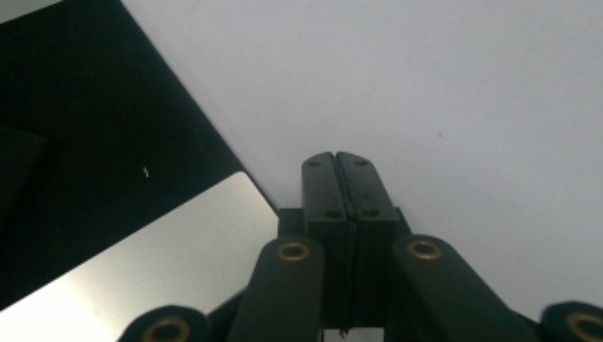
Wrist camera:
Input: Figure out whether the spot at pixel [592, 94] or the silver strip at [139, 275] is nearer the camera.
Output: the silver strip at [139, 275]
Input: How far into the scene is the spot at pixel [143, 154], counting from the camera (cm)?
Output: 12.1 centimeters
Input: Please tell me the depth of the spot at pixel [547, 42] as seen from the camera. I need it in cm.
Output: 15.2 centimeters
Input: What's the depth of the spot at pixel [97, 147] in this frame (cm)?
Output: 12.2 centimeters
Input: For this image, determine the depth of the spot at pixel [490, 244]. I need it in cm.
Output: 11.4 centimeters
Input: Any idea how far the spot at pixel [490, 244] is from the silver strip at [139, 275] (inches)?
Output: 3.8 inches
